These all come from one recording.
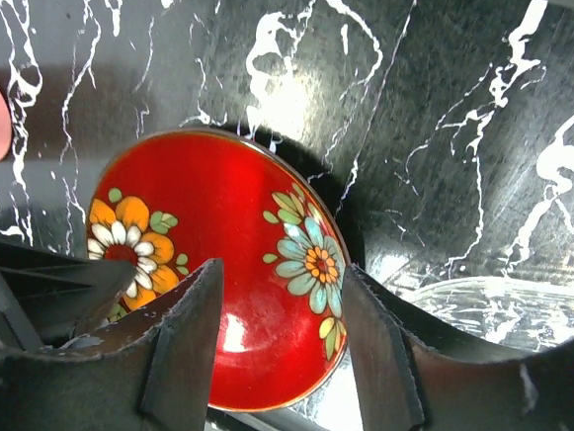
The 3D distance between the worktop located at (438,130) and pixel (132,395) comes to 14.7 centimetres.
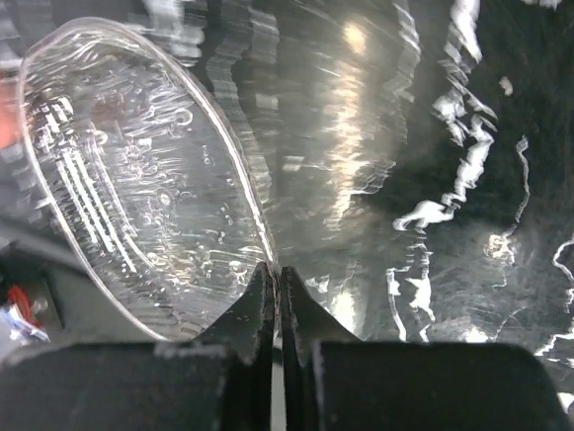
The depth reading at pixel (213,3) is 17.1 centimetres.
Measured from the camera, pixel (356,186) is 17.0 centimetres away.
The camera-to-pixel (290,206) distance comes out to 19.3 centimetres.
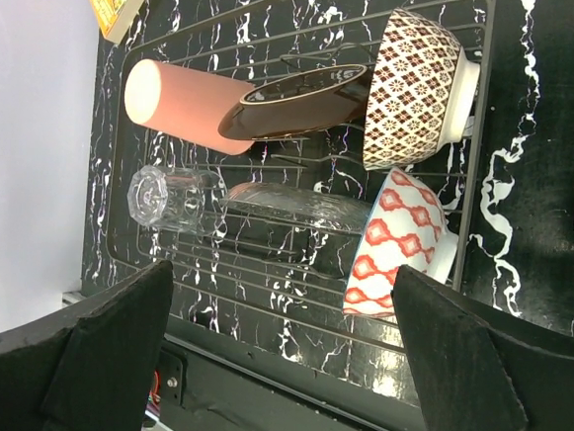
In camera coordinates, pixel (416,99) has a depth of 24.0 centimetres.
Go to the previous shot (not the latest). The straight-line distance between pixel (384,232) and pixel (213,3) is 12.6 centimetres.
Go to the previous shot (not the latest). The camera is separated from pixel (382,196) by 16.6 centimetres.
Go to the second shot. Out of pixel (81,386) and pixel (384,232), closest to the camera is pixel (81,386).
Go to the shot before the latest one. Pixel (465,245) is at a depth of 15.6 centimetres.
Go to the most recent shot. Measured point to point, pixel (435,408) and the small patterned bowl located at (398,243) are 13.8 centimetres apart.
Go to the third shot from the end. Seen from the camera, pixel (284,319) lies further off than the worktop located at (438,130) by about 4.4 centimetres.
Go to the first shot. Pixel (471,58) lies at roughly 15.0 centimetres from the camera.
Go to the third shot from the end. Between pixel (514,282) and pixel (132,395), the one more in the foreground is pixel (132,395).
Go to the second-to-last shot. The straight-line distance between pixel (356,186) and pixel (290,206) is 3.7 centimetres.
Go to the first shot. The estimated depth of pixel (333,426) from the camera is 22.0 centimetres.
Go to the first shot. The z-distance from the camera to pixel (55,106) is 22.8 centimetres.
